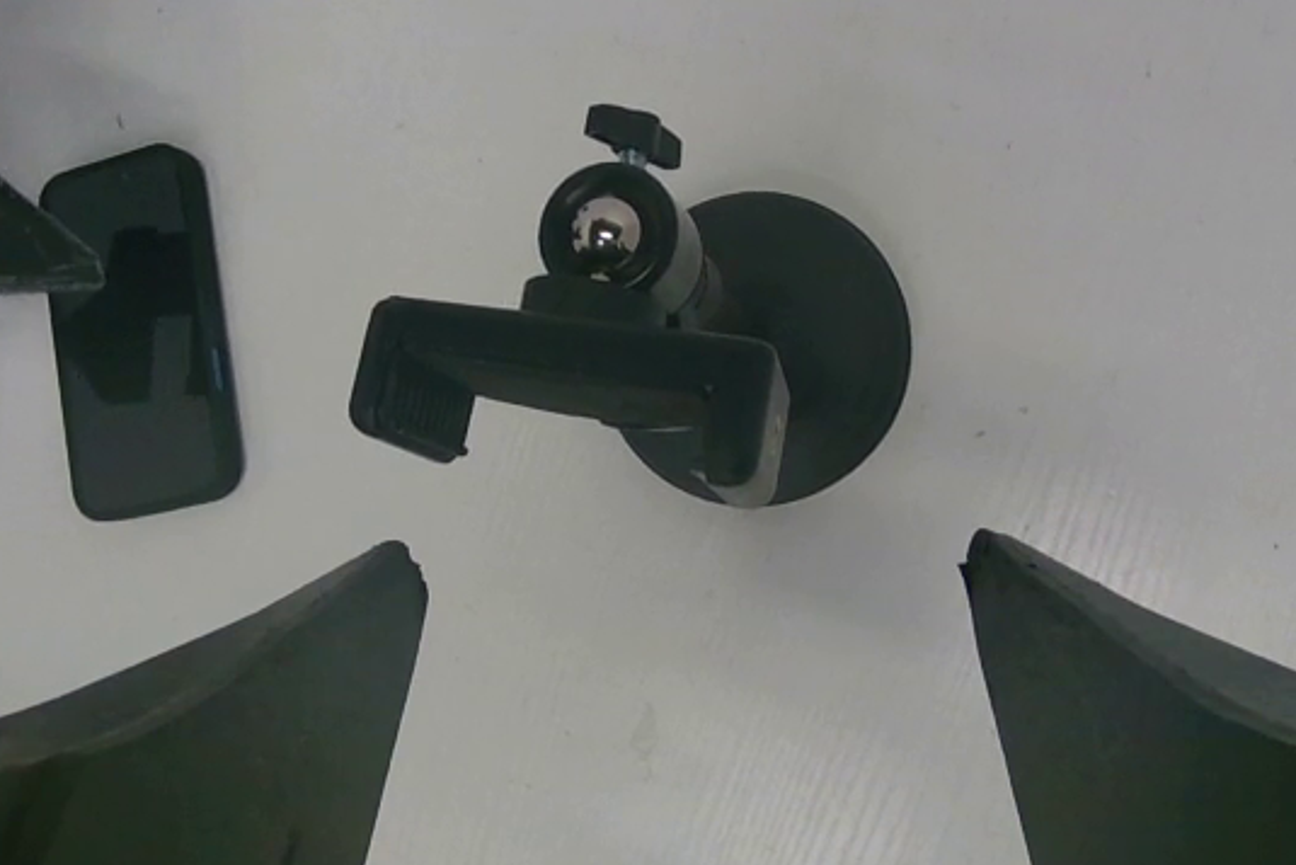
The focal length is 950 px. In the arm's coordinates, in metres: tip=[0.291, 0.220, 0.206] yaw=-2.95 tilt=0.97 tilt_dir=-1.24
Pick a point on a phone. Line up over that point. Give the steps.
Phone: pixel (148, 396)
Going straight down, the gripper lands at: (811, 535)
Error right in the picture ≈ -0.270 m
Error up in the picture ≈ 0.056 m
Picture right, in the arm's axes = (cos(yaw), sin(yaw)) = (cos(-2.95), sin(-2.95)) = (-0.982, -0.190)
Picture up, in the arm's axes = (-sin(yaw), cos(yaw)) = (0.190, -0.982)
Move = error right × picture right + error up × picture up = -0.270 × (-0.982, -0.190) + 0.056 × (0.190, -0.982) = (0.276, -0.004) m
New position = tip + move = (0.291, 0.220) + (0.276, -0.004) = (0.567, 0.216) m
Length of the move = √(0.276² + (-0.004)²) = 0.276 m
Already lined up (within 0.02 m)? 0.276 ≥ 0.02, so no
